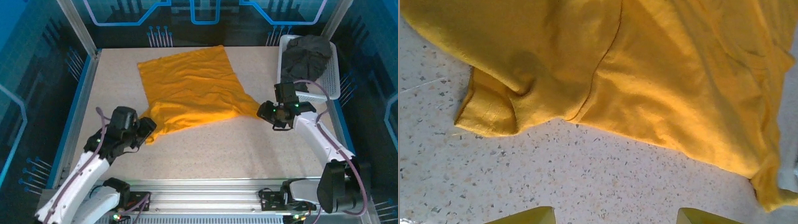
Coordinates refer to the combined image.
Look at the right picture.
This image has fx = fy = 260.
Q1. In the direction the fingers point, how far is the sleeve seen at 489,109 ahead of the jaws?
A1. In the pointing direction, the distance still to close between the jaws and the sleeve seen at 489,109 is 9.6 centimeters.

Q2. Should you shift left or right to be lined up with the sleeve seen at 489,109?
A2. In this image, the sleeve seen at 489,109 sits on the gripper's left.

